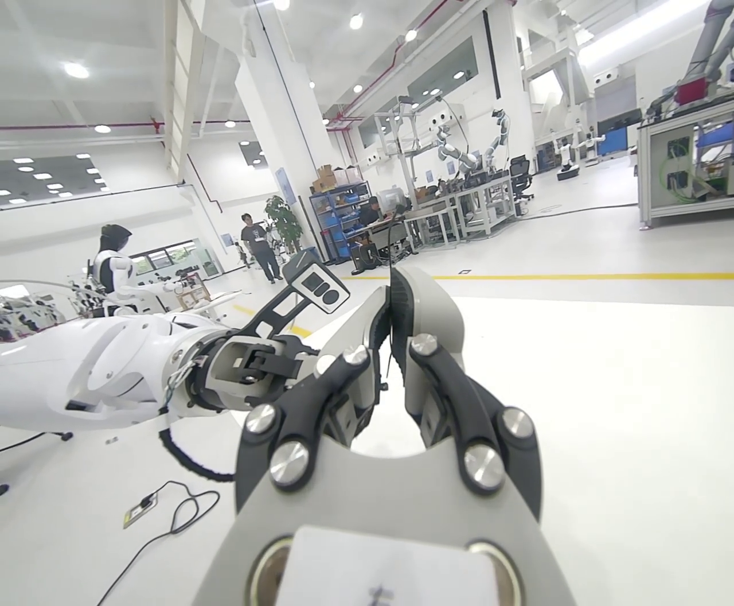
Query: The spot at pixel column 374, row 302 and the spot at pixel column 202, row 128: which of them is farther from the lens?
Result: The spot at pixel column 202, row 128, I'd say.
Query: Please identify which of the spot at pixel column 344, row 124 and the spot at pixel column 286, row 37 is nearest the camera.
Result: The spot at pixel column 286, row 37, it seems.
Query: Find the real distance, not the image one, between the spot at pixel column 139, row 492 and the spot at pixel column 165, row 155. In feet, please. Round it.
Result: roughly 26 feet
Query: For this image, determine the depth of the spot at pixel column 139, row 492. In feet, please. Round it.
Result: 4 feet from the camera.
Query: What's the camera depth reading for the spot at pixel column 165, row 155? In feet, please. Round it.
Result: I'd estimate 21 feet.
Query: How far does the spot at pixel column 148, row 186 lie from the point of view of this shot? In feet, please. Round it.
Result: 20 feet.
